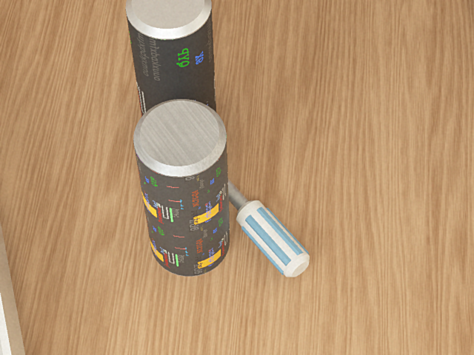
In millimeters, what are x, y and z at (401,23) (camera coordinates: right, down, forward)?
(126, -118, 825)

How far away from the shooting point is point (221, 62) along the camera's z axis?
2.649 ft

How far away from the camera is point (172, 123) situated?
2.023 feet

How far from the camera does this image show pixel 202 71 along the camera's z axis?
69.6cm

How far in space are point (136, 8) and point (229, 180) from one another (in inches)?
5.57

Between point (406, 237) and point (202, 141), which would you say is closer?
point (202, 141)

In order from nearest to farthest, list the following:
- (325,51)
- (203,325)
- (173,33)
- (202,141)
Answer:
(202,141) → (173,33) → (203,325) → (325,51)

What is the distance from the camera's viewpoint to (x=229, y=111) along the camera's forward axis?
78.4 centimetres

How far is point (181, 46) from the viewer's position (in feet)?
2.174

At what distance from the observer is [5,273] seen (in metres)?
0.687

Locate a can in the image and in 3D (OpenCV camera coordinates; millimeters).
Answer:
[184,185], at (-29, 4, 611)

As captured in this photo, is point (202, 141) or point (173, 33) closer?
point (202, 141)

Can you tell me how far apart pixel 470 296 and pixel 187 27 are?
253 millimetres

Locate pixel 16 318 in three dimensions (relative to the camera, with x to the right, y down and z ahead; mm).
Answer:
(-140, 90, 688)

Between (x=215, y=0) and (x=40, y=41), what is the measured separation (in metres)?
0.138

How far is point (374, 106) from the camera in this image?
0.785 meters

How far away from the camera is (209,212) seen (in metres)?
0.648

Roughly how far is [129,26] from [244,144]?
0.140 metres
